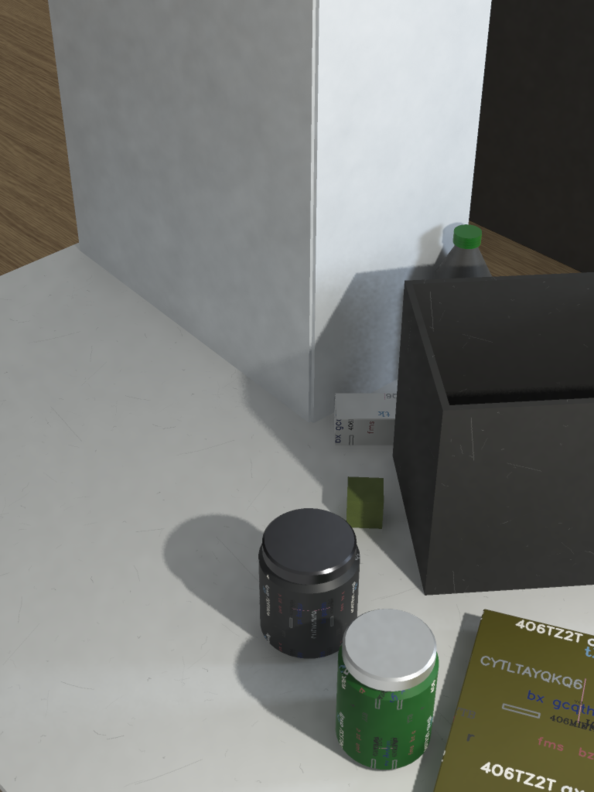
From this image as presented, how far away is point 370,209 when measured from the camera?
46.64 inches

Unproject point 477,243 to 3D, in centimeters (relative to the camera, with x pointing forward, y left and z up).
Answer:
(124.7, -19.2, 16.2)

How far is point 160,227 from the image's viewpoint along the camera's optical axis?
138.4 cm

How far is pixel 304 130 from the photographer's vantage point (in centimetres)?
109.1

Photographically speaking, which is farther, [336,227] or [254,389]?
[254,389]

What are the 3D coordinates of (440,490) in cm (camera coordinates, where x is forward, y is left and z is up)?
(101.3, -12.4, -8.2)

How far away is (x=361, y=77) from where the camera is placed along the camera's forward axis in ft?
3.56

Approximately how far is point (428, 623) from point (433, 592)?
35mm

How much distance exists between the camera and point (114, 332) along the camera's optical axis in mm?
1434

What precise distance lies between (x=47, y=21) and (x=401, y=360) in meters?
4.17

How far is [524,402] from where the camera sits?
38.10 inches

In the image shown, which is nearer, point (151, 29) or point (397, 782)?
point (397, 782)

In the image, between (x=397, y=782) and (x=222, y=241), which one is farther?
(x=222, y=241)

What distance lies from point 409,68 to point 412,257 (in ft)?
0.72

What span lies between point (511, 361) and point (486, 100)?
2.29 metres

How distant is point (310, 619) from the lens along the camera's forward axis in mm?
995

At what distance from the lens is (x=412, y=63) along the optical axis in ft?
3.68
